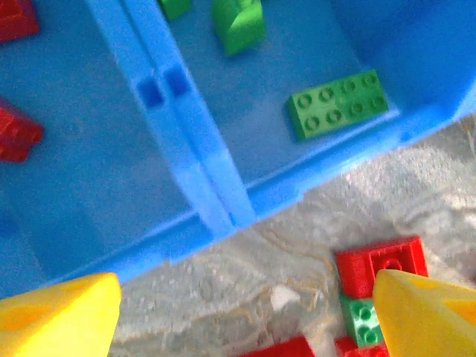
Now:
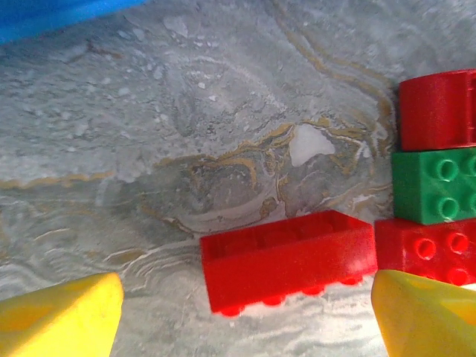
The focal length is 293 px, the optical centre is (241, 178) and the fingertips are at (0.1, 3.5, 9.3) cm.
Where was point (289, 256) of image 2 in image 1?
out of view
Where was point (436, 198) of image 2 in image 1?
[363, 331]
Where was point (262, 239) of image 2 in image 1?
out of view
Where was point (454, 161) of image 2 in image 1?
[369, 309]
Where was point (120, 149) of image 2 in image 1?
[172, 314]
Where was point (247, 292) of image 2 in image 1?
out of view
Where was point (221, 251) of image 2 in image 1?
out of view
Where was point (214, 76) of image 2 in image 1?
[221, 264]
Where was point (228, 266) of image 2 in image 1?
out of view
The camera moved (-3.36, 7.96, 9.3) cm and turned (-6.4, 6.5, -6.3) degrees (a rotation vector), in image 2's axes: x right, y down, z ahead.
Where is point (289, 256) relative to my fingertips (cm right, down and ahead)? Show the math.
Match in image 1: out of view, so can't triangulate
Depth by eye ≈ 10.3 cm
Right of the camera = (x − centre x) × depth ÷ focal length = (289 − 241) × 10.3 ÷ 293 = 1.7 cm
Down from the camera = (y − centre y) × depth ÷ focal length = (256 − 178) × 10.3 ÷ 293 = 2.7 cm
From the fingertips = (right, down, depth) − fingertips = (1.7, 2.7, 10.3) − (0.1, 3.5, 9.3) = (1.6, -0.8, 1.0) cm
Between the fingers? maybe
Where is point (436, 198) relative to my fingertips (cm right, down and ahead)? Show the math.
Match in image 1: (363, 331)
Lens distortion: small
Without the rotation = (363, 331) rotated by (6.4, -6.5, 6.3) degrees = (307, 296)
Disparity in x = 307 − 436 = -129 px
Pixels from centre = 307 − 241 = 66 px
Depth = (focal length × move right − pixels from centre × move ahead) ÷ disparity = (293 × (-3.36) − 66 × 9.3) ÷ (-129) = (-984.48 − 613.8) ÷ (-129) = -1598.28 ÷ (-129) = 12.4 cm
Right of the camera ≈ 8.4 cm
Down from the camera ≈ 0.9 cm
From the fingertips = (right, down, depth) − fingertips = (8.4, 0.9, 12.4) − (0.1, 3.5, 9.3) = (8.3, -2.6, 3.1) cm
Between the fingers? no
